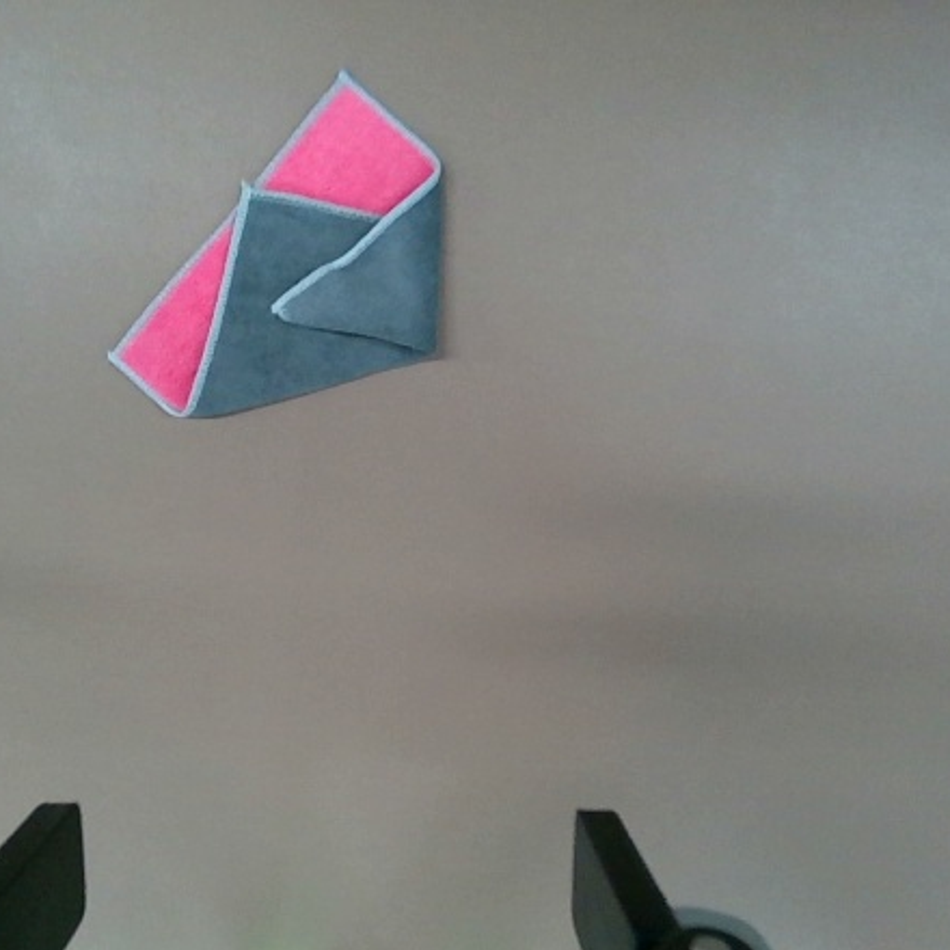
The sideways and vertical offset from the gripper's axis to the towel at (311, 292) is 0.038 m left and 0.164 m up.
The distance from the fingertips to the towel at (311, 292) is 0.436 m.
